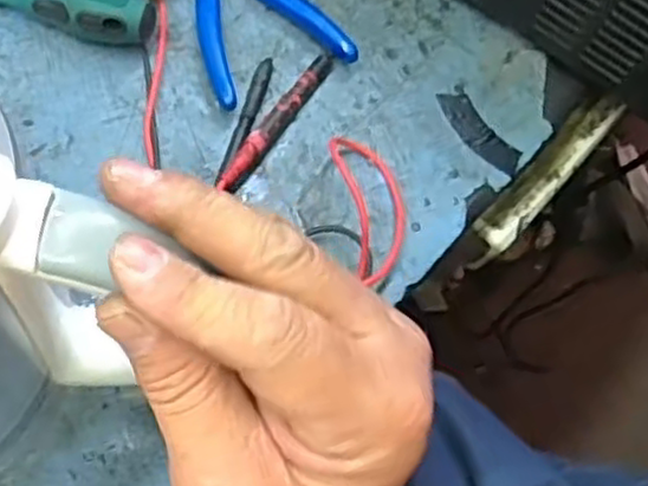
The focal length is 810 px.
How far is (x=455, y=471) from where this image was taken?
0.974 ft

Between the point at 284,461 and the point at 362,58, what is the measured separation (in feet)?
0.913

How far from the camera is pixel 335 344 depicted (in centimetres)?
21.8

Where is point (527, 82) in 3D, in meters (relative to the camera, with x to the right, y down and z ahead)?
(0.110, -0.089, 0.462)

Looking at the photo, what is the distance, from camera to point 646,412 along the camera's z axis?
1384 mm

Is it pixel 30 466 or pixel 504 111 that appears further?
pixel 504 111

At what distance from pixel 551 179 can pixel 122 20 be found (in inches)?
9.96

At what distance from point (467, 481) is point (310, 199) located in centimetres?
16.5

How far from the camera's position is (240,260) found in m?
0.222

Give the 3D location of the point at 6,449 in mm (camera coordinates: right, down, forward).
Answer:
(-137, 90, 341)

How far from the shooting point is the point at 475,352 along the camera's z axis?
4.414 ft

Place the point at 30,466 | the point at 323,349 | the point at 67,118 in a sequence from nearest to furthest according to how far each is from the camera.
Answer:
1. the point at 323,349
2. the point at 30,466
3. the point at 67,118

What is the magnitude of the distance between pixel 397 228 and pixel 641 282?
106.8cm

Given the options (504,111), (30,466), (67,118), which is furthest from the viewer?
(504,111)

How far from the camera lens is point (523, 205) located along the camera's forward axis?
47.0 cm

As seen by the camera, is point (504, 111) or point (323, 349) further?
point (504, 111)

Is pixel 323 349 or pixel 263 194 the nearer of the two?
pixel 323 349

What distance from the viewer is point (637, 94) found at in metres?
0.445

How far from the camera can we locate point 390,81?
1.475 feet

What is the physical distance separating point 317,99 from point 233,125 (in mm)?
49

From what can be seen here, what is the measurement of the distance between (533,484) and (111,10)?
287 millimetres

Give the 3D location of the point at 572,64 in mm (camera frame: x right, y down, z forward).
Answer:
(131, -97, 454)

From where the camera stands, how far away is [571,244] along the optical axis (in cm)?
137.2
